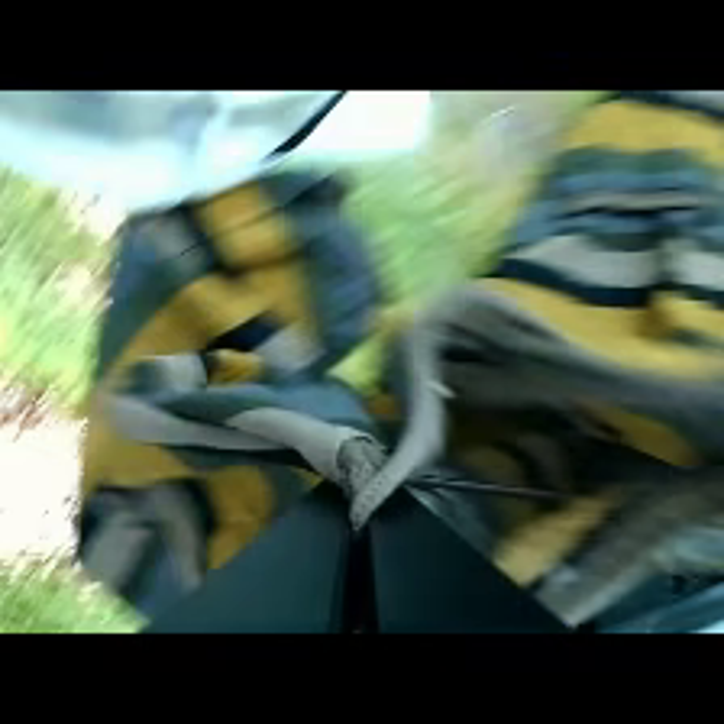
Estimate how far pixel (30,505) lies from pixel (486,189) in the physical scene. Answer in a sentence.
In the real scene, pixel (486,189) and pixel (30,505) are separated by 306 millimeters, point to point.
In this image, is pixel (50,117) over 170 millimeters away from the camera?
yes
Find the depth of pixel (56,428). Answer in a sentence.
Along the camera's viewing axis, pixel (56,428) is 374 millimeters out.
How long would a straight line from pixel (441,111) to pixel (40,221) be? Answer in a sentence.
The distance separating pixel (441,111) and pixel (40,221) is roughly 230 millimeters.
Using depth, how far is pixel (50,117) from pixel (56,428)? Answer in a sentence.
The real-world distance between pixel (50,117) and pixel (56,428) is approximately 151 millimeters.
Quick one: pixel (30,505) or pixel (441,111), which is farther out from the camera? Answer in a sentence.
Seen from the camera, of pixel (441,111) and pixel (30,505) the further one is pixel (441,111).
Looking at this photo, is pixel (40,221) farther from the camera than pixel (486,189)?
no
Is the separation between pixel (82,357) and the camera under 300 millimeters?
no
